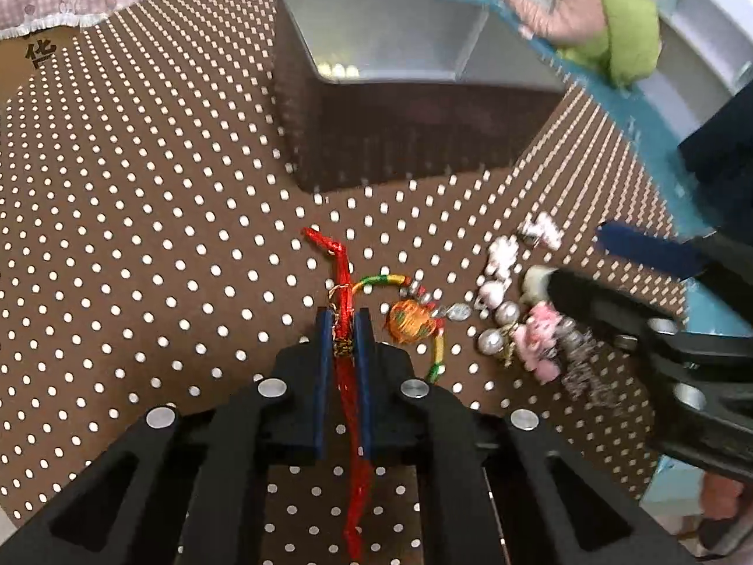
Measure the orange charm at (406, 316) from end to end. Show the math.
Actual size ≈ 1.9 cm
Endpoints: (399, 301), (419, 341)
Size in the image = √((419 - 399)² + (341 - 301)²) = 45 px
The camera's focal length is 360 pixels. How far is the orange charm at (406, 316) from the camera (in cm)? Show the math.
Distance = focal length × actual size / size in the image = 360 × 1.9 / 45 = 15.2 cm
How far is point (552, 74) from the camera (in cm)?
16.3
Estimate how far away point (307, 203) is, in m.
0.17
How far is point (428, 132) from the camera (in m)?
0.16
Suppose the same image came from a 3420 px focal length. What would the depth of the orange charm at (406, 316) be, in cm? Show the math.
Distance = focal length × actual size / size in the image = 3420 × 1.9 / 45 = 144.4 cm
